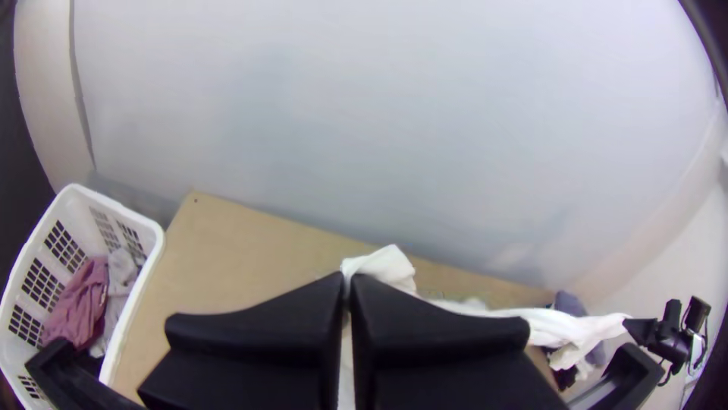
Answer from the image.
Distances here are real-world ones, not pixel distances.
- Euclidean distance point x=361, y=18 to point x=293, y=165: 28.2 cm
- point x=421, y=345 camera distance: 3.8 cm
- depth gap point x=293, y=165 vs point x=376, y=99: 10.0 cm
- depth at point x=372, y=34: 29.5 cm
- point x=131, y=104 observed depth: 36.1 cm
